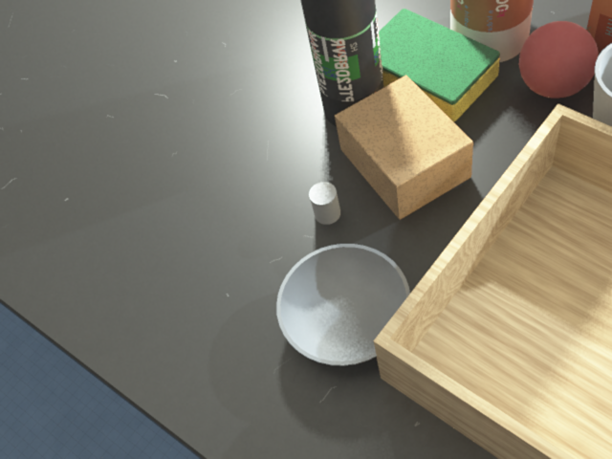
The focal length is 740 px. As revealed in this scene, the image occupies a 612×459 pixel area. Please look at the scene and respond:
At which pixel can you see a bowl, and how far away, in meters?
(339, 302), 0.596 meters

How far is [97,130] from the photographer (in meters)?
0.75

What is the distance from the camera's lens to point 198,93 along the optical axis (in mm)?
753

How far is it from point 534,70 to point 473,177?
0.347 feet

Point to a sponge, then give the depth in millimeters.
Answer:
(436, 61), 683 millimeters

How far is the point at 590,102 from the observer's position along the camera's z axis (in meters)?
0.67

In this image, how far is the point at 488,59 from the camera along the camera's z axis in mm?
674

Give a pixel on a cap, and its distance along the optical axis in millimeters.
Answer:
(324, 203), 617 millimeters

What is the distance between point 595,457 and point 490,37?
380 mm

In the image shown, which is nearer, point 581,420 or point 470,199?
point 581,420

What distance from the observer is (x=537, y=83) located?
64.6cm

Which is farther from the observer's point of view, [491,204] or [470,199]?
[470,199]

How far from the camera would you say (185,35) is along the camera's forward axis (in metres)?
0.80

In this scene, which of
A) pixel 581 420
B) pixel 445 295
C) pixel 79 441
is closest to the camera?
pixel 581 420

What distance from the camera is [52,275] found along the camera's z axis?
66.0cm

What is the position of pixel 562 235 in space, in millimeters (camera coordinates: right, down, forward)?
(207, 5, 597)

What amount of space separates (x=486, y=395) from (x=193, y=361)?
0.23 meters

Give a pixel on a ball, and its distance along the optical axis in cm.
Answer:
[558, 59], 62.6 cm

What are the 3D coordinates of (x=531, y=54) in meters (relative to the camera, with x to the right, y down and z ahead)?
(0.195, -0.152, 0.640)

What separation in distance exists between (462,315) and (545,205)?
0.405 feet

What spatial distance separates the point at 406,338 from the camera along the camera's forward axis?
535mm
